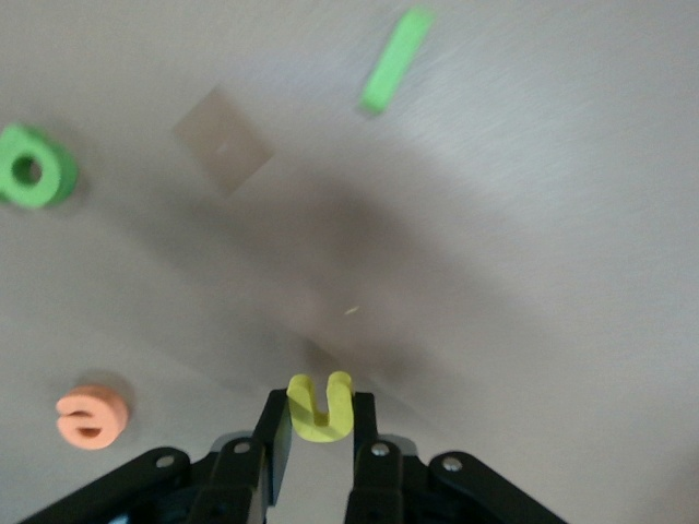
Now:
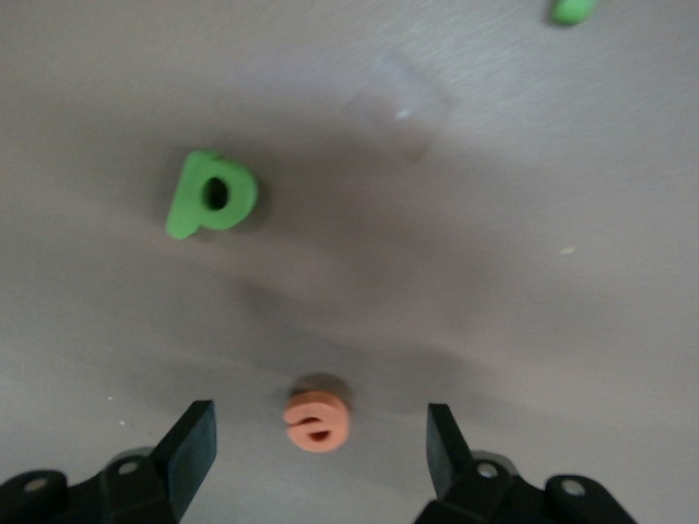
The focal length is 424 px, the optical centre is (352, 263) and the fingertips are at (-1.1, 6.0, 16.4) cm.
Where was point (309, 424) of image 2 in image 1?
[80, 418]
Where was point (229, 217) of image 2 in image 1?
[35, 197]
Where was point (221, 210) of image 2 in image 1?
[29, 187]
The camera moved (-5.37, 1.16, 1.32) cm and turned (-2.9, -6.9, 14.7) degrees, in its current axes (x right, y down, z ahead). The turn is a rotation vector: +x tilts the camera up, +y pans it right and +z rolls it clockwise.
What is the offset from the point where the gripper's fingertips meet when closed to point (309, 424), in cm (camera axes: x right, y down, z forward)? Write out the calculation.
In image 1: (80, 418)
Lens distortion: small
Corrected for the turn = (80, 418) rotated by (2.9, 6.9, -14.7) degrees = (192, 438)
Parallax in x = 192 - 309 = -117 px
Pixels from centre = 192 - 352 = -160 px
Depth = (focal length · move right - pixels from centre · move ahead) / parallax = (424 · (-5.37) - (-160) · 1.32) / (-117) = (-2276.88 - (-211.2)) / (-117) = -2065.68 / (-117) = 17.7 cm
Right of the camera = (x - centre x) · depth / focal length = (309 - 352) · 17.7 / 424 = -1.8 cm
Down from the camera = (y - centre y) · depth / focal length = (424 - 263) · 17.7 / 424 = 6.7 cm
Offset = (right, down, depth) - fingertips = (-1.8, 6.7, 17.7) - (-1.1, 6.0, 16.4) = (-0.7, 0.7, 1.3) cm
Would closing now pinch that exact spot? maybe
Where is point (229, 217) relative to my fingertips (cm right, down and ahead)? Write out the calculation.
In image 1: (35, 197)
Lens distortion: small
Corrected for the turn = (35, 197) rotated by (2.9, 6.9, -14.7) degrees = (99, 252)
Parallax in x = 99 - 229 = -130 px
Pixels from centre = 99 - 352 = -253 px
Depth = (focal length · move right - pixels from centre · move ahead) / parallax = (424 · (-5.37) - (-253) · 1.32) / (-130) = (-2276.88 - (-333.96)) / (-130) = -1942.92 / (-130) = 14.9 cm
Right of the camera = (x - centre x) · depth / focal length = (229 - 352) · 14.9 / 424 = -4.3 cm
Down from the camera = (y - centre y) · depth / focal length = (217 - 263) · 14.9 / 424 = -1.6 cm
Offset = (right, down, depth) - fingertips = (-4.3, -1.6, 14.9) - (-1.1, 6.0, 16.4) = (-3.2, -7.6, -1.5) cm
Would closing now pinch that exact spot? no
